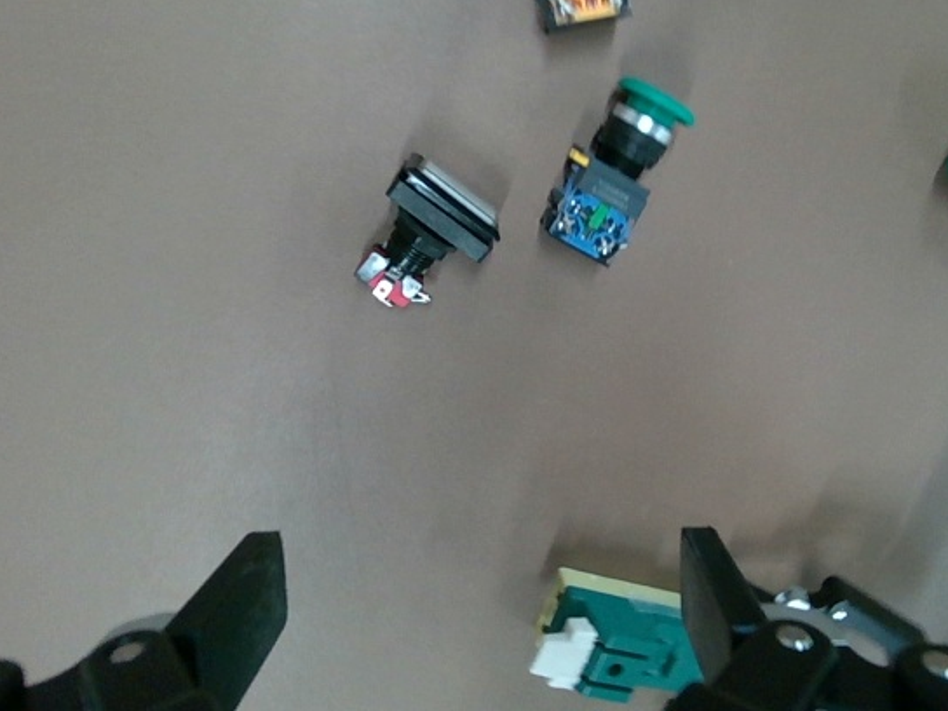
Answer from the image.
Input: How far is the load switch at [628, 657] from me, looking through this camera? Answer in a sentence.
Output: Measured from the camera, the load switch at [628, 657] is 0.351 metres away.
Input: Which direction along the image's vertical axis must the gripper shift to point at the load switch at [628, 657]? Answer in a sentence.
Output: Pointing the TCP at the load switch at [628, 657] means moving it in the image down.
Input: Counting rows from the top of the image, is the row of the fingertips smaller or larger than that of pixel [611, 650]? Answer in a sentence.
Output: The row number is smaller for the fingertips.
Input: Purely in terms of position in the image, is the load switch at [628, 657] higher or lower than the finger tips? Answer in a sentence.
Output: The load switch at [628, 657] is lower in the image.
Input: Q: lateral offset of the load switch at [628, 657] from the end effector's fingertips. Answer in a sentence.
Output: The side-to-side move that centers the gripper on the load switch at [628, 657] is 0.065 metres right.
